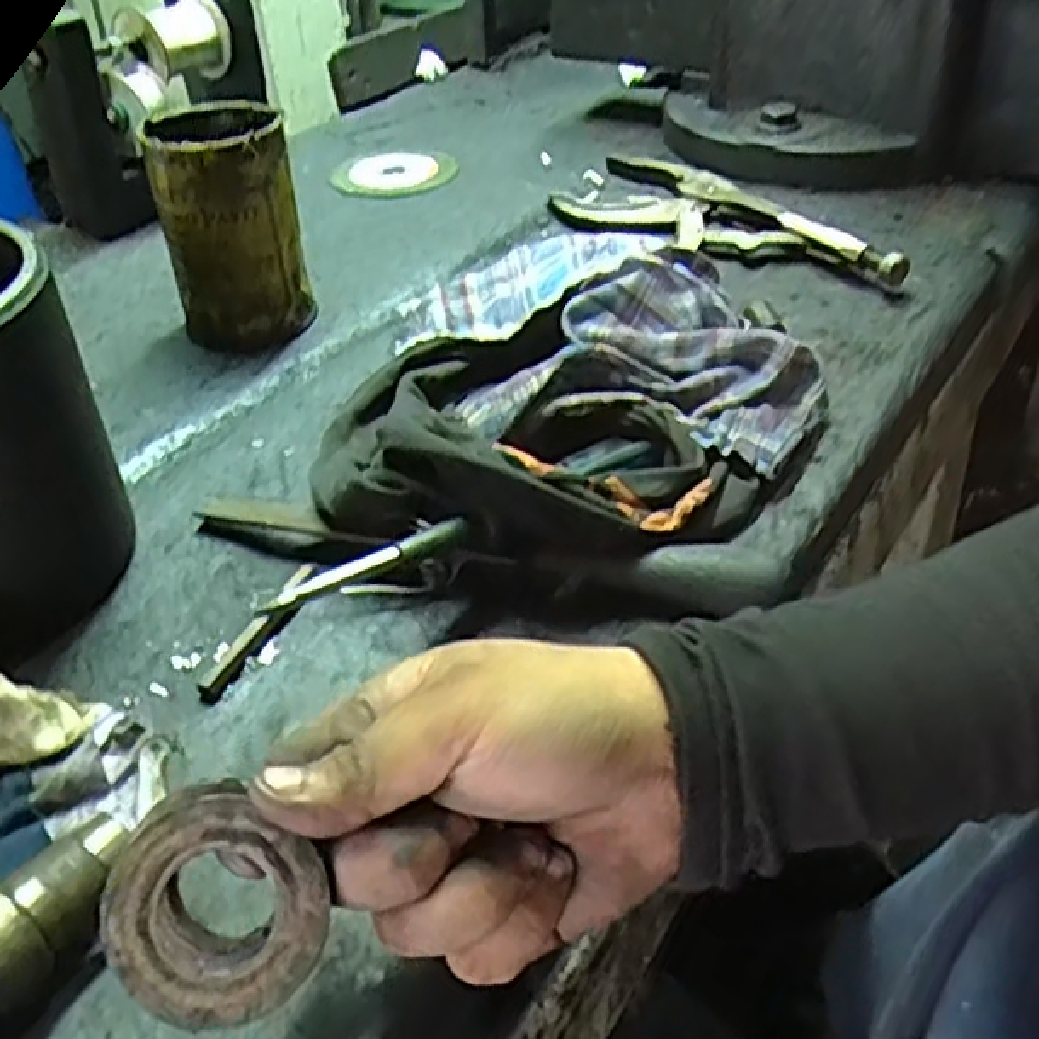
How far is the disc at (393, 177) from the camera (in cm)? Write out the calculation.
Endpoints: (332, 174), (455, 174)
Actual size ~ 9.6 cm
Apparent size = 455 - 332 = 123 px
Focal length ~ 990 px
Distance from the camera = focal length * actual size / apparent size = 990 * 9.6 / 123 = 77.3 cm
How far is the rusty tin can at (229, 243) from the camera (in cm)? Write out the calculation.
Endpoints: (205, 103), (250, 355)
Actual size ~ 14.4 cm
Apparent size = sqrt((250 - 205)**2 + (355 - 103)**2) = 256 px
Distance from the camera = focal length * actual size / apparent size = 990 * 14.4 / 256 = 55.7 cm
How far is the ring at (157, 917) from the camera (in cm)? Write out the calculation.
Endpoints: (216, 781), (216, 1029)
Actual size ~ 5.9 cm
Apparent size = 1029 - 781 = 248 px
Distance from the camera = focal length * actual size / apparent size = 990 * 5.9 / 248 = 23.6 cm
